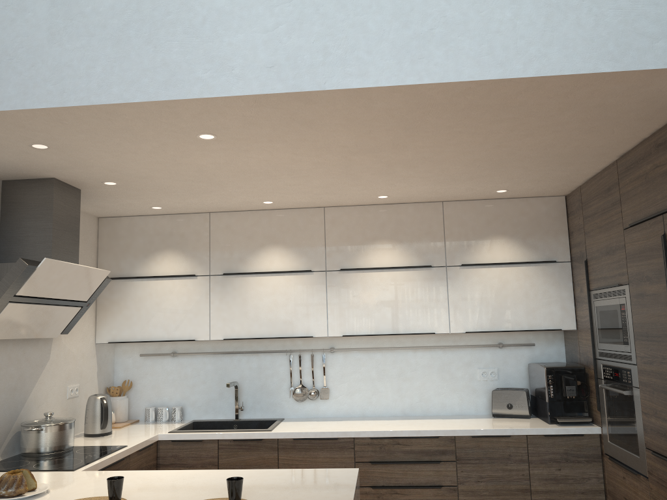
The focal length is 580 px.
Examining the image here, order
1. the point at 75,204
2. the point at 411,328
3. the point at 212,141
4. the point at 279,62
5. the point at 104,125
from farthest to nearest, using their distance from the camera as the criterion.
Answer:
the point at 411,328 → the point at 75,204 → the point at 212,141 → the point at 104,125 → the point at 279,62

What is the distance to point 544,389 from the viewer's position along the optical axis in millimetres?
3843

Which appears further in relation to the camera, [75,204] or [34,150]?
[75,204]

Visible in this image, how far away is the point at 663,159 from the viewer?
8.81 ft

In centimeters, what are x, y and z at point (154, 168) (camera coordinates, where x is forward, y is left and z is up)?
(314, 97, 44)

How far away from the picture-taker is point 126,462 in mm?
3395

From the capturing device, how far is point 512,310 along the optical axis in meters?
4.03

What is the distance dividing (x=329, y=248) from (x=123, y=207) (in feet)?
4.87

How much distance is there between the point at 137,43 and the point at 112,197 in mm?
1711

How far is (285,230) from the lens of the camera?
4245mm

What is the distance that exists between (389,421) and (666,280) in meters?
2.11

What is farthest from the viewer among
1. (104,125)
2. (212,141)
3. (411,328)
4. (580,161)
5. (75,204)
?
(411,328)

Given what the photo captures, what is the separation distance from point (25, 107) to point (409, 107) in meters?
1.52

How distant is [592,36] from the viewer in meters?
2.11

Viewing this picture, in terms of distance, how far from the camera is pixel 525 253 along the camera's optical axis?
13.4ft

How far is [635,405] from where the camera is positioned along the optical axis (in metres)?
3.10

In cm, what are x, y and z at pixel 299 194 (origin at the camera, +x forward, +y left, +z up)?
(385, 22, 37)

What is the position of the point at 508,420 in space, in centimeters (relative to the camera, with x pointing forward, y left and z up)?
(398, -120, -117)

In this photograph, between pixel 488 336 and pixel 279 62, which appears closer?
pixel 279 62

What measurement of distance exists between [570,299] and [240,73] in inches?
113

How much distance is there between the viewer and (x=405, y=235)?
4.16m

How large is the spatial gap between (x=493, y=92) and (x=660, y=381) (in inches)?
66.2
